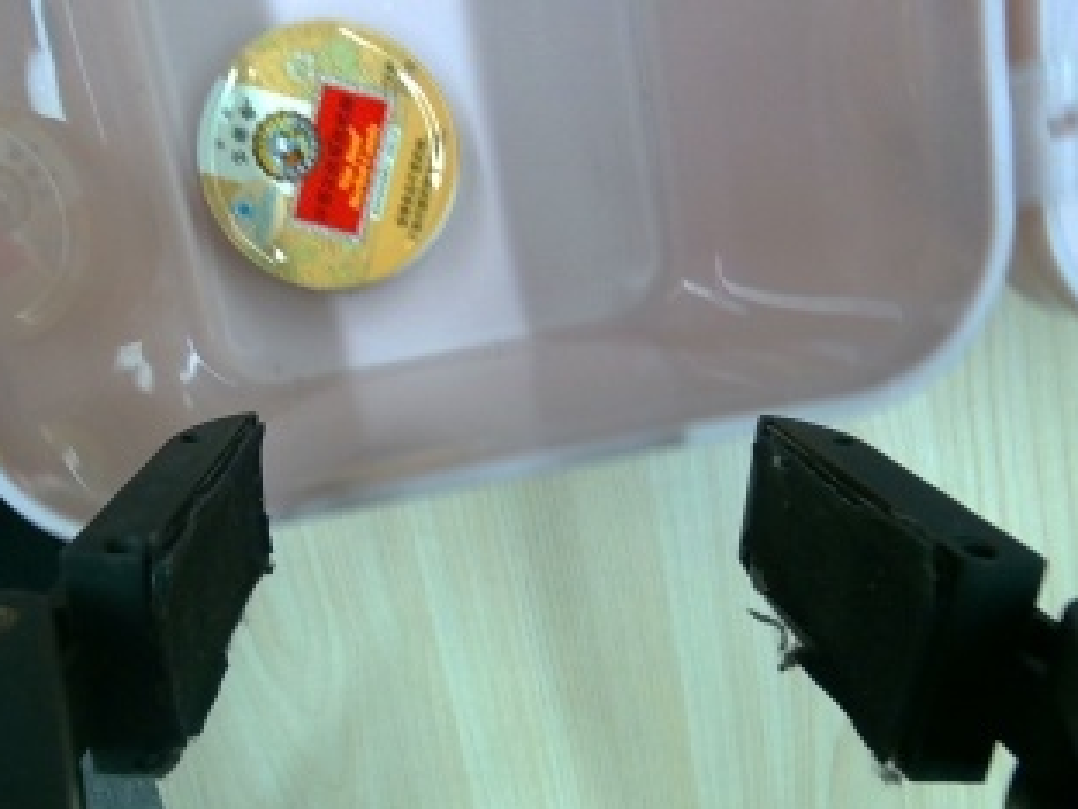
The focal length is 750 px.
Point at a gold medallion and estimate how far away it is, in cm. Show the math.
Location: (329, 153)
Edge pixels: (237, 63), (423, 248)
Apparent size = sqrt((423 - 237)^2 + (248 - 63)^2) = 262 px
Physical size: about 6.8 cm
Depth = focal length * physical size / apparent size = 750 * 6.8 / 262 = 19.5 cm
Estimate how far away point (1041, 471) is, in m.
0.25
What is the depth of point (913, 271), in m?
0.13
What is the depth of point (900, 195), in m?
0.13
